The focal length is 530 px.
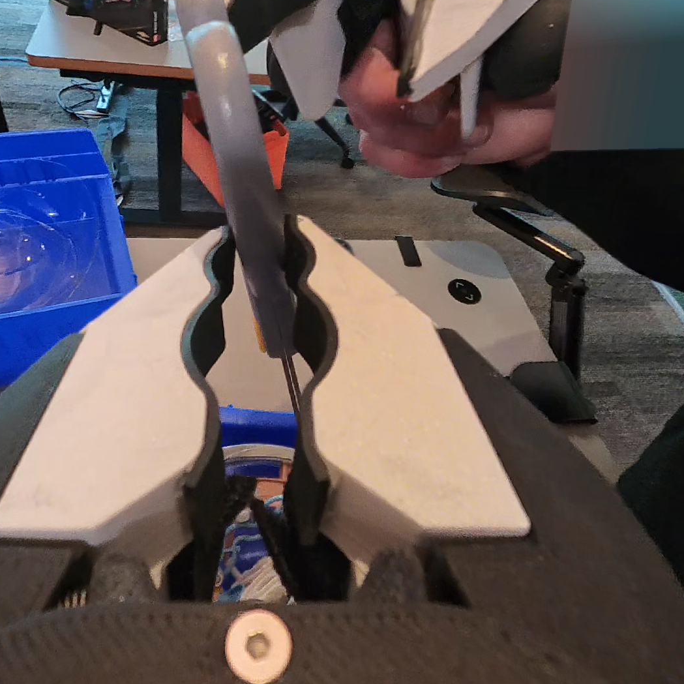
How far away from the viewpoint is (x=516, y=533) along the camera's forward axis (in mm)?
70

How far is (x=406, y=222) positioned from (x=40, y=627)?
7.211 ft

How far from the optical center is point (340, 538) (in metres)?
0.08

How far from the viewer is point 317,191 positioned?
216.9 cm

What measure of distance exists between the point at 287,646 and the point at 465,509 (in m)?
0.03

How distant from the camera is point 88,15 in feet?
4.53

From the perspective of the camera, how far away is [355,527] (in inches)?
2.88

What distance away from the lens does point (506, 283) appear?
0.60m

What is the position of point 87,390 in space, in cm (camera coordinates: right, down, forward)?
(-4.0, 0.7, 7.8)

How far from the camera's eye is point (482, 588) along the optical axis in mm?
64

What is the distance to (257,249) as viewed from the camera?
0.12 m

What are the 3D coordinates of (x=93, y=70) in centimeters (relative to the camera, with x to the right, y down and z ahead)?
(-68.3, -75.1, 127.7)

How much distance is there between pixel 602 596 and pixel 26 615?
61 mm

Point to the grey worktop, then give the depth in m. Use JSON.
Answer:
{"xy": [416, 267], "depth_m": 0.583}
